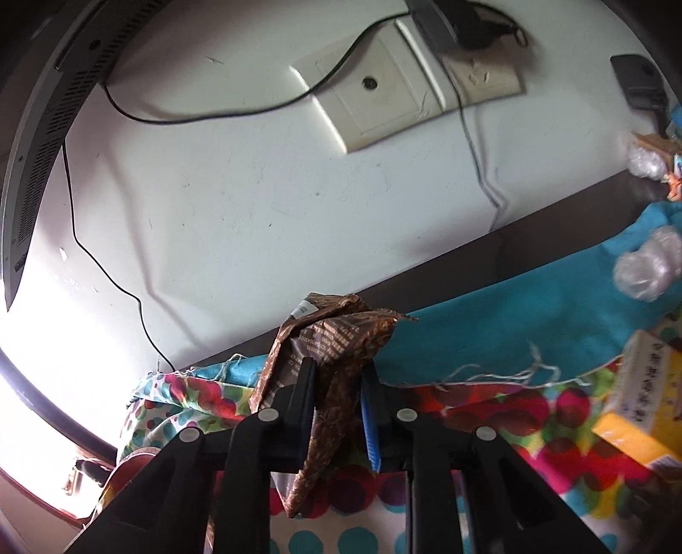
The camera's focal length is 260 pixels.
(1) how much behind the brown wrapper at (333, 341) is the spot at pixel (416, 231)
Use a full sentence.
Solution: Relative to the brown wrapper at (333, 341), the spot at pixel (416, 231) is further back by 0.105 m.
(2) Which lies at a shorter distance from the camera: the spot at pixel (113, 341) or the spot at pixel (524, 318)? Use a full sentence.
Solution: Comparing how far the spot at pixel (113, 341) and the spot at pixel (524, 318) are from the camera, the nearer is the spot at pixel (524, 318).
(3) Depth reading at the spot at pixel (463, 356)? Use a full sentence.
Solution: Seen from the camera, the spot at pixel (463, 356) lies at a depth of 0.145 m.
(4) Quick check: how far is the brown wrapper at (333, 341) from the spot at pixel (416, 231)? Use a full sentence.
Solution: The distance from the brown wrapper at (333, 341) to the spot at pixel (416, 231) is 0.149 m.
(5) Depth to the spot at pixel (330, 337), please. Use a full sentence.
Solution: In camera coordinates, the spot at pixel (330, 337) has a depth of 0.115 m.
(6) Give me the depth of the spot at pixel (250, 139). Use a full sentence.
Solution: From the lens, the spot at pixel (250, 139) is about 0.166 m away.
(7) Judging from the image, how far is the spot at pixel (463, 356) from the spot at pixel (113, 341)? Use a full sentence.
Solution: Taking depth into account, the spot at pixel (463, 356) and the spot at pixel (113, 341) are 0.480 m apart.
